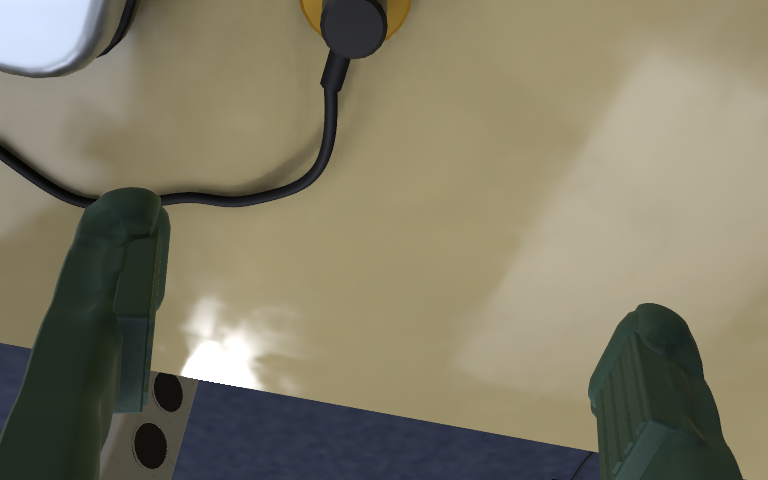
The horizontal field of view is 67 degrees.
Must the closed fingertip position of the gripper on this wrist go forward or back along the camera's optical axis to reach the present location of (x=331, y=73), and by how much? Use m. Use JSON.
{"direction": "forward", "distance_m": 0.073}

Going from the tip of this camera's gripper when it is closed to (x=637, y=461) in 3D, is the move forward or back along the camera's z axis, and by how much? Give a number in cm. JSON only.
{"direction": "back", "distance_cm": 3.0}

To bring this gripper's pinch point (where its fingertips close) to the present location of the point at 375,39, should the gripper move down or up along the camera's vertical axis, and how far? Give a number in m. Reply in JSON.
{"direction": "up", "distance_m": 0.076}

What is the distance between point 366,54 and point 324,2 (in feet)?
0.069

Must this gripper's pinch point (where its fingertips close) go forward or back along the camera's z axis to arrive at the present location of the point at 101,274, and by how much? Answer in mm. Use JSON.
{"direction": "back", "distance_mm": 36}

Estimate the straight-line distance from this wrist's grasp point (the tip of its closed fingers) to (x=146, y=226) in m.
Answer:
0.056

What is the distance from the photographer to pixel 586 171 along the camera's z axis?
266 millimetres

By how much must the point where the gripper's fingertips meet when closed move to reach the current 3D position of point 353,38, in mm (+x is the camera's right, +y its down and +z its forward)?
(-12, -77, 47)

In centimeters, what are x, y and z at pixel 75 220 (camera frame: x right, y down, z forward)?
(-14.5, -0.9, 27.5)

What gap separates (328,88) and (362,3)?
4.1 cm

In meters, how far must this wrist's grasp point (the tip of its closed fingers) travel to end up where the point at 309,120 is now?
0.133

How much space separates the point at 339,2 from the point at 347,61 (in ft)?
0.105

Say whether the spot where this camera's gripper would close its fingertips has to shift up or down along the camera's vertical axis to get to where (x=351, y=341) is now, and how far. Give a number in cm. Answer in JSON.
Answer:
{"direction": "down", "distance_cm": 4.4}

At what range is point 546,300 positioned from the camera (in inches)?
12.40

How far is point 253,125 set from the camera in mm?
247

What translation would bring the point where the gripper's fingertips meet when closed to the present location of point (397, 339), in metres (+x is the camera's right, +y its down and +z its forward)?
(0.005, 0.043, 0.196)

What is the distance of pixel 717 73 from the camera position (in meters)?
0.238

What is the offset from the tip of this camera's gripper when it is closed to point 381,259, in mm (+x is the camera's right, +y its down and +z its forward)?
(-4, -4, 159)

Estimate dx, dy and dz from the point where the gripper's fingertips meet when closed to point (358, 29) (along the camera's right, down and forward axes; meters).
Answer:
(-0.010, -0.079, 0.045)

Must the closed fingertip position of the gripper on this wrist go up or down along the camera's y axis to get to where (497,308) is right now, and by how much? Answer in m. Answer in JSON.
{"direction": "down", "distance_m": 0.023}
